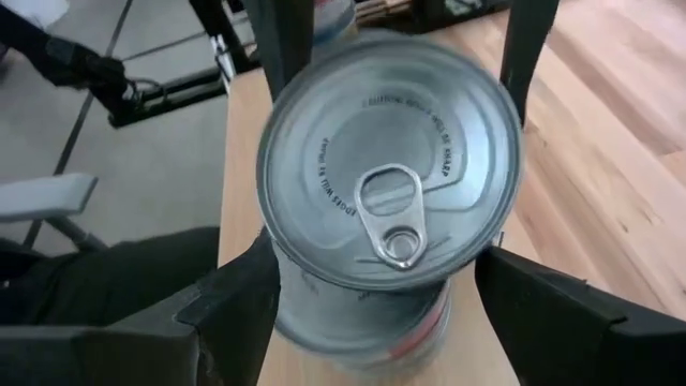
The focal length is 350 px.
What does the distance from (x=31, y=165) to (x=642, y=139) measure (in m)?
2.511

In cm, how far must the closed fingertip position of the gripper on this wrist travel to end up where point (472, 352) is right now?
27.3

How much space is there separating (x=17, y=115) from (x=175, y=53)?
1.107 meters

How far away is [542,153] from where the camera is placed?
1.434 feet

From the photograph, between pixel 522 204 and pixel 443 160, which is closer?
pixel 443 160

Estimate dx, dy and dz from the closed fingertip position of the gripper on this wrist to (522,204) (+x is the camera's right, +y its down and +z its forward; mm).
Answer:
(191, -8, 294)

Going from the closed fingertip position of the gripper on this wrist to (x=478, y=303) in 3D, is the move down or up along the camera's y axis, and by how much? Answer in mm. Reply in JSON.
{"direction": "down", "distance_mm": 91}

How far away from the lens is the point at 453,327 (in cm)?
34.1

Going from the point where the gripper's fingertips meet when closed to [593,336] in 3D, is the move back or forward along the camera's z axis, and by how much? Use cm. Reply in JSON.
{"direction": "back", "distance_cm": 4.7}

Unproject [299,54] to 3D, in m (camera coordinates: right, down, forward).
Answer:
(-0.017, -0.050, 0.123)

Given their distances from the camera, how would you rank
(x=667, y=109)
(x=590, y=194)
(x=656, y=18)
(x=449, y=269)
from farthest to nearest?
(x=656, y=18), (x=667, y=109), (x=590, y=194), (x=449, y=269)

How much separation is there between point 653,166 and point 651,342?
0.457 m

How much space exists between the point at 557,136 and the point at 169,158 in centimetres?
164.4

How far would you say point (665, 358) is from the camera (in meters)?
0.050

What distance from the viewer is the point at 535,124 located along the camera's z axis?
46.6cm

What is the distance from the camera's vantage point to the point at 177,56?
2.150 metres

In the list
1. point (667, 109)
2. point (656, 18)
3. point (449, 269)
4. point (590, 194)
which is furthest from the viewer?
point (656, 18)

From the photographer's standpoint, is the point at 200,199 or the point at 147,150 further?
the point at 147,150

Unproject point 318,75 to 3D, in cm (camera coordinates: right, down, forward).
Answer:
(-0.9, -3.6, 10.5)

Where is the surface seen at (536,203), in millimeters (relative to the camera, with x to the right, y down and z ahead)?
(217, 10, 400)

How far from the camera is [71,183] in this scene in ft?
1.729

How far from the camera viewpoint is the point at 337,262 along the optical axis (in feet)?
0.328

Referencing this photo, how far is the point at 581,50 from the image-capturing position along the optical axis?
53.0 centimetres

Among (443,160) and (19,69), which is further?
(19,69)

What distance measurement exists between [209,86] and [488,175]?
648mm

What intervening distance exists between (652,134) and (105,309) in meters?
0.724

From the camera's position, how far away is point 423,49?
0.329 feet
